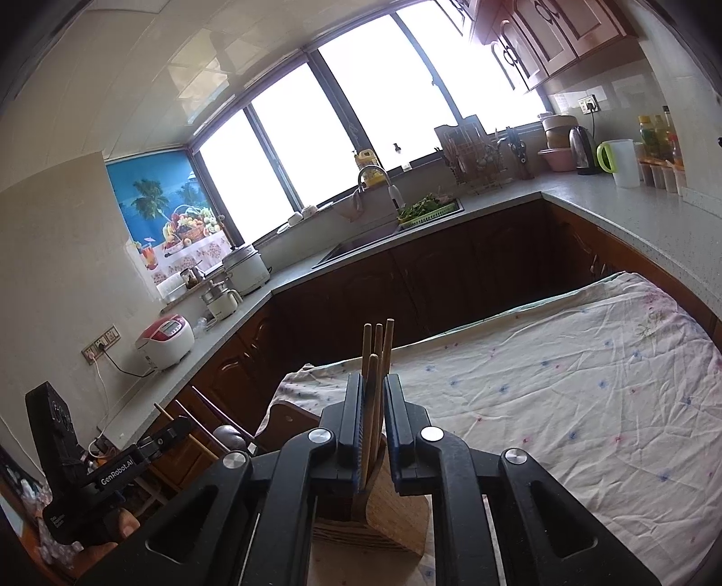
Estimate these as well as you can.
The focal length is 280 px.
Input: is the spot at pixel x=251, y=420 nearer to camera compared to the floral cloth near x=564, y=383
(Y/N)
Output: N.
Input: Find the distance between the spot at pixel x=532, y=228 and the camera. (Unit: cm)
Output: The depth of the spot at pixel x=532, y=228 is 96.8 centimetres.
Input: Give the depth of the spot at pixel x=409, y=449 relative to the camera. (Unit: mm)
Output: The estimated depth of the spot at pixel x=409, y=449 from the camera is 77 millimetres.
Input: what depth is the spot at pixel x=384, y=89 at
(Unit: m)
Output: From the viewpoint of this photo, the spot at pixel x=384, y=89 is 1.401 metres away.
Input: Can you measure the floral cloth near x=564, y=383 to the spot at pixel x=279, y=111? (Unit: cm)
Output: The direct distance between the floral cloth near x=564, y=383 and the spot at pixel x=279, y=111 works out to 227.1 centimetres.
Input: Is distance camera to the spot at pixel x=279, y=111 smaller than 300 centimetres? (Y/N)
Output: Y.
